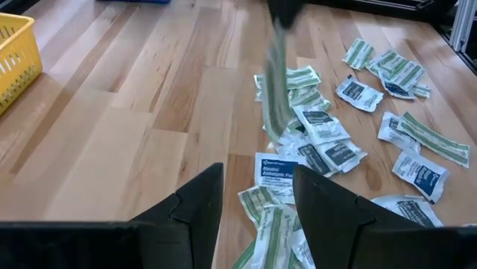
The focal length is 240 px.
- If a horizontal line swept down the image from its top edge, which would it touch first, the green-striped bandage packet near (356, 59) or the white antiseptic pad packet near (416, 170)?
= the green-striped bandage packet
- Suppose a cable pulls the green-striped bandage packet near (356, 59) and the white antiseptic pad packet near (416, 170) toward the lens at the same speed. Does the green-striped bandage packet near (356, 59) arrive first?
= no
- Sweeping a ruler's edge bottom-to-top across the picture, which object does it meet first, the white antiseptic pad packet near (416, 170) or the green-striped bandage packet near (356, 59)?
= the white antiseptic pad packet
